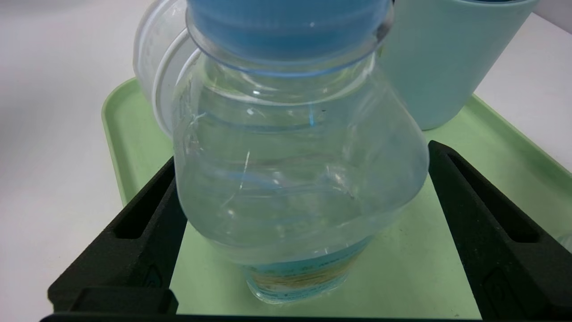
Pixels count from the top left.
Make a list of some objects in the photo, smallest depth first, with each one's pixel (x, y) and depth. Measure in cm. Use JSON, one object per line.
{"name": "clear plastic cup", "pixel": [164, 48], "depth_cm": 14.3}
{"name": "light blue cup", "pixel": [435, 53], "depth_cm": 15.7}
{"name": "green tray", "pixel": [413, 268], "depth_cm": 17.0}

